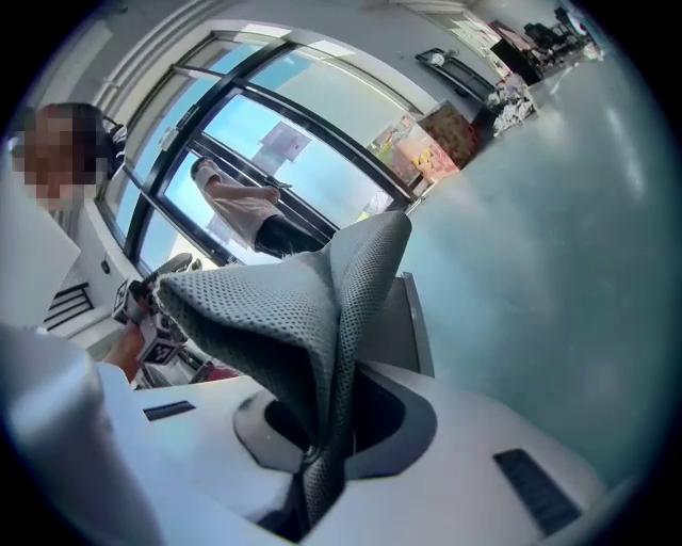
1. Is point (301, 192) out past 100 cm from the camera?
Yes
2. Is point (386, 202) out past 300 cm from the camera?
No
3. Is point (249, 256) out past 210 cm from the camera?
No
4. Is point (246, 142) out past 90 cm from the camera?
Yes
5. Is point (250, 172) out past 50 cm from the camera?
Yes
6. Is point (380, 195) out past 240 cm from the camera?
No
